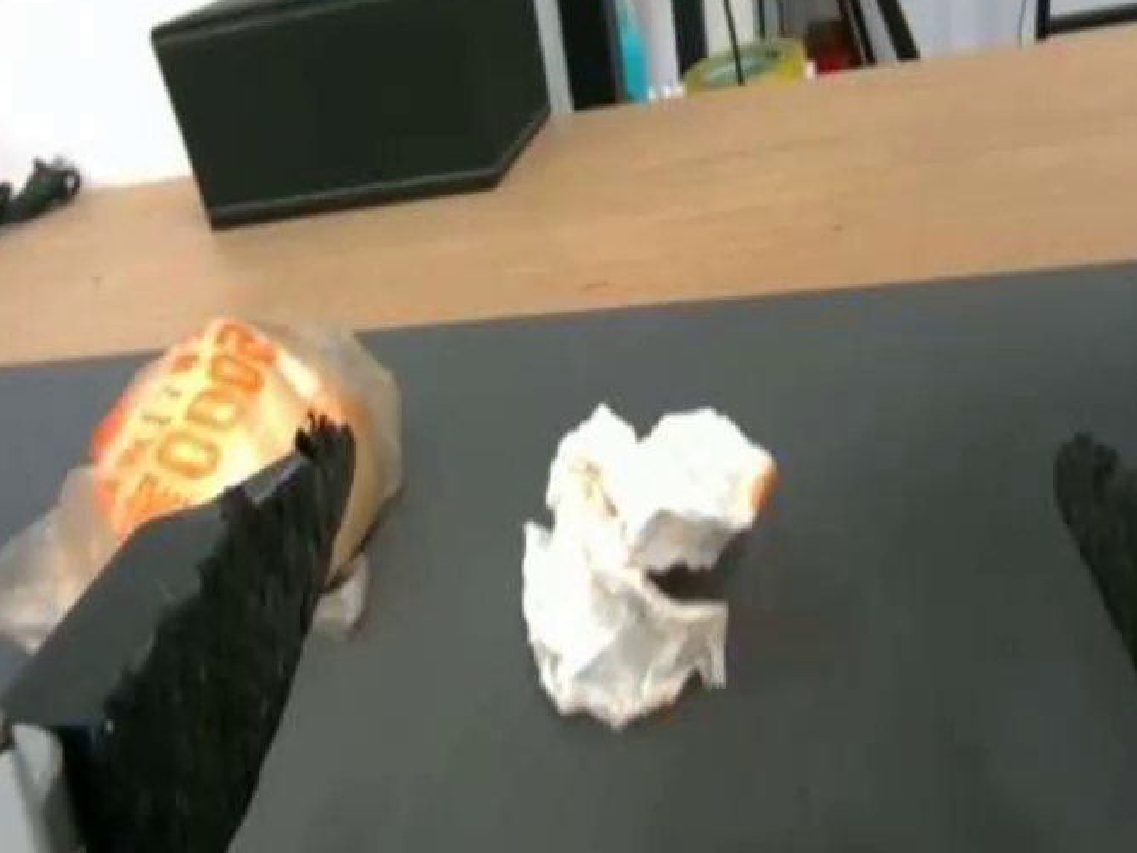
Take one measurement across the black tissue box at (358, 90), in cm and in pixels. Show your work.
Real size ≈ 23.1 cm
Edges: (182, 134), (539, 46)
Size in the image = √((539 - 182)² + (134 - 46)²) = 368 px
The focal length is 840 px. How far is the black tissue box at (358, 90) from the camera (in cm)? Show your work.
Distance from the camera = focal length × real size / size in the image = 840 × 23.1 / 368 = 52.7 cm
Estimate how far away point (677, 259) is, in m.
0.35
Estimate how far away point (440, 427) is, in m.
0.28
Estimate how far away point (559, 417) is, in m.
0.27
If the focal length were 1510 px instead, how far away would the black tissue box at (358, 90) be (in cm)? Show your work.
Distance from the camera = focal length × real size / size in the image = 1510 × 23.1 / 368 = 94.8 cm
